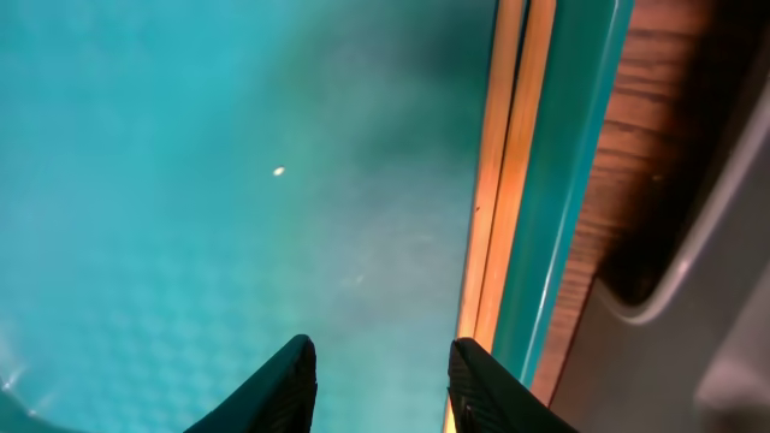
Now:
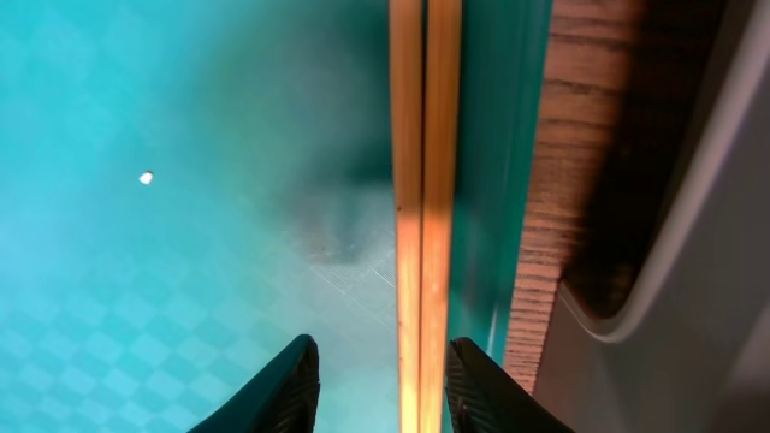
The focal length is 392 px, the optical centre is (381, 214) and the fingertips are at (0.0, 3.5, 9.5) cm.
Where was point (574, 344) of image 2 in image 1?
[603, 327]
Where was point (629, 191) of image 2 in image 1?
[657, 208]
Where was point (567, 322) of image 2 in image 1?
[598, 309]
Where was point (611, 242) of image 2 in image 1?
[639, 247]
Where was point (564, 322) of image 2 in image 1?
[596, 309]
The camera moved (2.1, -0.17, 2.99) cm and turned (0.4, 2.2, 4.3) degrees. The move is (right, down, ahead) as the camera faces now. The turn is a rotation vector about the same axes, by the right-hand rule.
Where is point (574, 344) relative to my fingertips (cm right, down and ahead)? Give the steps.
In image 1: (603, 327)
Lens distortion: small
Corrected for the turn = (603, 327) rotated by (-0.4, -2.2, -4.3) degrees = (592, 311)
Shift in y = 311 − 344 = -33 px
Pixels from centre = 311 − 214 = 97 px
Depth = (focal length × move down − pixels from centre × move ahead) ÷ shift = (392 × (-0.17) − 97 × 2.99) ÷ (-33) = (-66.64 − 290.03) ÷ (-33) = -356.67 ÷ (-33) = 10.8 cm
Right of the camera = (x − centre x) × depth ÷ focal length = (574 − 381) × 10.8 ÷ 392 = 5.3 cm
Down from the camera = (y − centre y) × depth ÷ focal length = (344 − 214) × 10.8 ÷ 392 = 3.6 cm
From the fingertips = (right, down, depth) − fingertips = (5.3, 3.6, 10.8) − (0.0, 3.5, 9.5) = (5.3, 0.1, 1.3) cm
Between the fingers? no
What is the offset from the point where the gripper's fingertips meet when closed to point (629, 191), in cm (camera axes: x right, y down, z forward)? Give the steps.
In image 1: (657, 208)
Lens distortion: small
Corrected for the turn = (657, 208) rotated by (-0.4, -2.2, -4.3) degrees = (634, 191)
Shift in x = 634 − 629 = 5 px, too small to triangulate
Depth ≈ 9.7 cm
Right of the camera = (x − centre x) × depth ÷ focal length = (629 − 381) × 9.7 ÷ 392 = 6.1 cm
Down from the camera = (y − centre y) × depth ÷ focal length = (191 − 214) × 9.7 ÷ 392 = -0.6 cm
From the fingertips = (right, down, depth) − fingertips = (6.1, -0.6, 9.7) − (0.0, 3.5, 9.5) = (6.1, -4.1, 0.2) cm
Between the fingers? no
